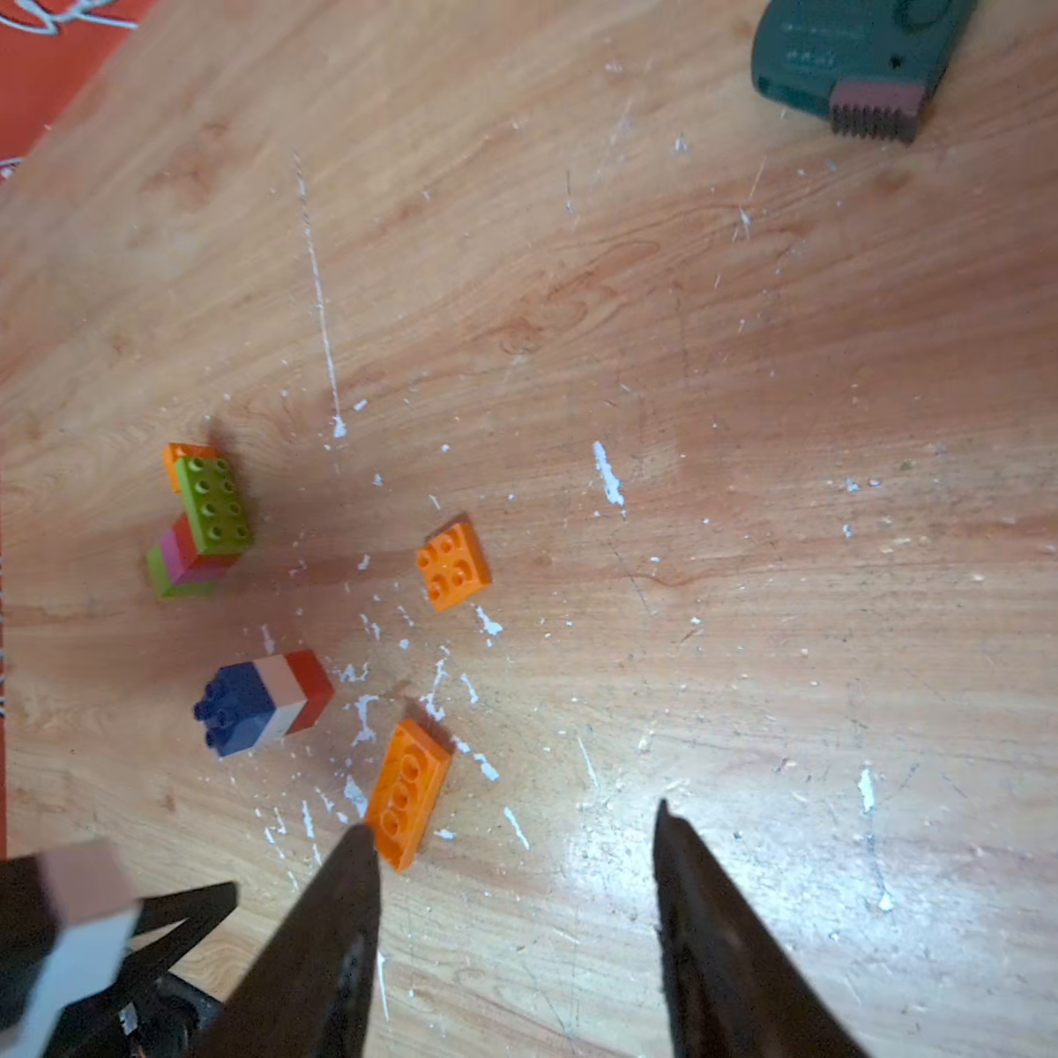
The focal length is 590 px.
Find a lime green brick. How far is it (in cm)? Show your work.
Position in the image: (213, 501)
Edges: (201, 458), (227, 554)
Span in pixels = √((227 - 201)² + (554 - 458)²) = 99 px
True span ≈ 6.5 cm
Depth = focal length · true span / span in pixels = 590 · 6.5 / 99 = 38.7 cm
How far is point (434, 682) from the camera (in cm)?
30.6
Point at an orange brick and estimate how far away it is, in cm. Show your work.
Position in the image: (449, 560)
Edges: (439, 534), (465, 598)
Span in pixels = √((465 - 439)² + (598 - 534)²) = 69 px
True span ≈ 3.2 cm
Depth = focal length · true span / span in pixels = 590 · 3.2 / 69 = 27.4 cm
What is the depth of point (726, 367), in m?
0.227
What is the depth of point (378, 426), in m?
0.332
